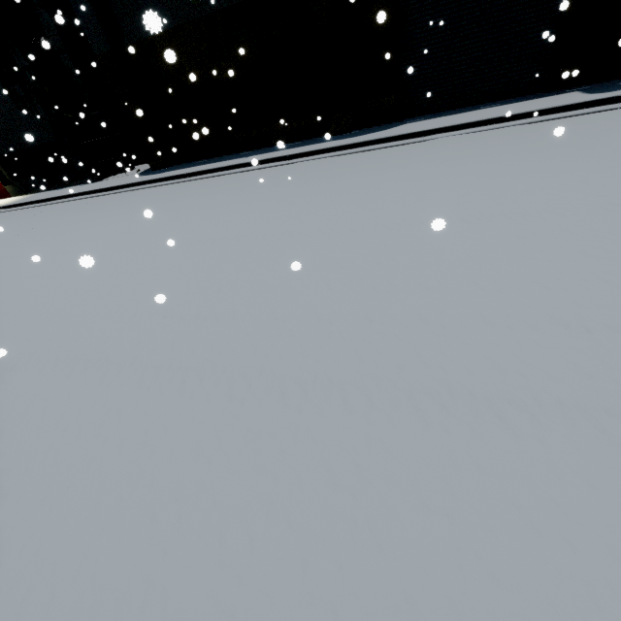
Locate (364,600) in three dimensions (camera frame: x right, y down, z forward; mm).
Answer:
(316, 1698, 1820)

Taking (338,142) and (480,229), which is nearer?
(480,229)

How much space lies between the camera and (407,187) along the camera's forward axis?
23.4 feet

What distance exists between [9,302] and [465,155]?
1139cm

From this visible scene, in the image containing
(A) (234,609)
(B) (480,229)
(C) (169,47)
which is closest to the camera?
(A) (234,609)

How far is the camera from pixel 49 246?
32.2ft

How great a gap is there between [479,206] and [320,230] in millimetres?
2926

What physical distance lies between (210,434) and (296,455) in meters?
0.91

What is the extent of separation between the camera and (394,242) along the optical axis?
5.19 metres

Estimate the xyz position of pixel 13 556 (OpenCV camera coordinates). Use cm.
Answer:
(-234, 194, 245)

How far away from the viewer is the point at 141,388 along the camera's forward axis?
3682mm

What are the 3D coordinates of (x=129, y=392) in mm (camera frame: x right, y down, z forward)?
(-2138, 969, 3668)

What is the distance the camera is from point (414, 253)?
4.76m

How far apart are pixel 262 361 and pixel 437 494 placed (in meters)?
2.14

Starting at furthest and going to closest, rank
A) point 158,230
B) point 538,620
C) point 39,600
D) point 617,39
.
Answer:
point 617,39 → point 158,230 → point 39,600 → point 538,620

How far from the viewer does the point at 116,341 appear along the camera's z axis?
4590 mm

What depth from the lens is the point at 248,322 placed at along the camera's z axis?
14.0 feet

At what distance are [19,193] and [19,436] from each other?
25.8m

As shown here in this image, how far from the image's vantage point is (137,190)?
14523mm

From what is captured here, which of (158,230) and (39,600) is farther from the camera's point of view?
(158,230)

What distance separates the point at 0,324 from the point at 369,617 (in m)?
7.69

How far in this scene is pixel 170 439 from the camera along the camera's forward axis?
3.00 m

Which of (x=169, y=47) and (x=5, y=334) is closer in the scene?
(x=5, y=334)
